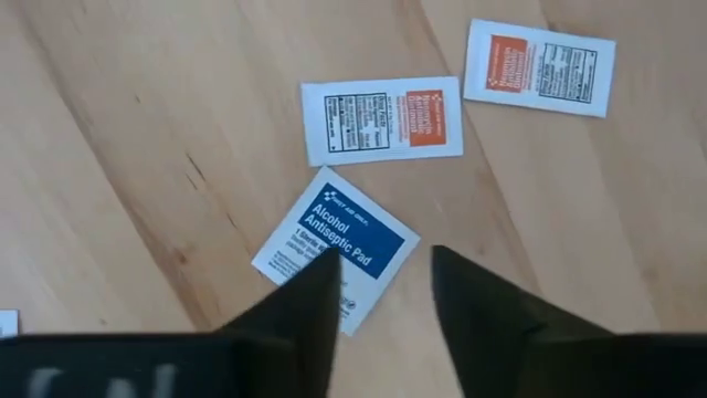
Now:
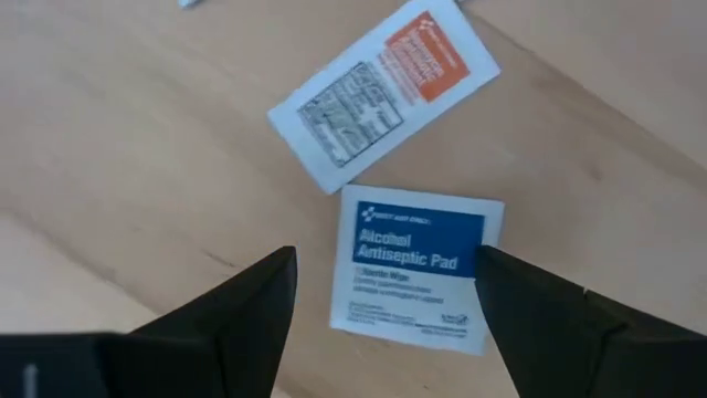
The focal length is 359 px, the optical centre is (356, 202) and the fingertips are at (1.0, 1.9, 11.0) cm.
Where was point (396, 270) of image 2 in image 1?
[325, 245]
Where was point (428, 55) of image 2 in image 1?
[426, 116]
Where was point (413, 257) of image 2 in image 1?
[342, 242]
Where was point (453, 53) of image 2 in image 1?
[442, 125]
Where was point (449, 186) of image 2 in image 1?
[392, 207]
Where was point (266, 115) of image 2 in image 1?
[300, 86]
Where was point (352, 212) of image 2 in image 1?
[318, 188]
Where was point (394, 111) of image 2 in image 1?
[387, 137]
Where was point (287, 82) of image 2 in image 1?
[328, 74]
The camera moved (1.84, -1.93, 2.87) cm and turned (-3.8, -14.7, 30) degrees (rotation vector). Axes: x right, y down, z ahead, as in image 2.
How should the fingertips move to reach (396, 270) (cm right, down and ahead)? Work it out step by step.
In image 1: (325, 245)
Lens distortion: small
Corrected for the turn = (325, 245) rotated by (3.8, 14.7, -30) degrees = (434, 208)
Disparity in y = 208 − 270 = -62 px
Pixels from centre = 208 − 202 = 6 px
Depth = (focal length × move down − pixels from centre × move ahead) ÷ disparity = (359 × (-1.93) − 6 × 2.87) ÷ (-62) = (-692.87 − 17.22) ÷ (-62) = -710.09 ÷ (-62) = 11.5 cm
Right of the camera = (x − centre x) × depth ÷ focal length = (396 − 356) × 11.5 ÷ 359 = 1.3 cm
Down from the camera = (y − centre y) × depth ÷ focal length = (270 − 202) × 11.5 ÷ 359 = 2.2 cm
From the fingertips = (right, down, depth) − fingertips = (1.3, 2.2, 11.5) − (1.0, 1.9, 11.0) = (0.3, 0.3, 0.5) cm
Would closing now pinch that exact spot? yes
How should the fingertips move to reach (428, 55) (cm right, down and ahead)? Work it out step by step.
In image 1: (426, 116)
Lens distortion: small
Corrected for the turn = (426, 116) rotated by (3.8, 14.7, -30) degrees = (461, 34)
Disparity in x = 461 − 428 = 33 px
Pixels from centre = 461 − 356 = 105 px
Depth = (focal length × move right − pixels from centre × move ahead) ÷ disparity = (359 × 1.84 − 105 × 2.87) ÷ 33 = (660.56 − 301.35) ÷ 33 = 359.21 ÷ 33 = 10.9 cm
Right of the camera = (x − centre x) × depth ÷ focal length = (428 − 356) × 10.9 ÷ 359 = 2.2 cm
Down from the camera = (y − centre y) × depth ÷ focal length = (55 − 202) × 10.9 ÷ 359 = -4.5 cm
From the fingertips = (right, down, depth) − fingertips = (2.2, -4.5, 10.9) − (1.0, 1.9, 11.0) = (1.2, -6.4, -0.1) cm
Would closing now pinch that exact spot? no
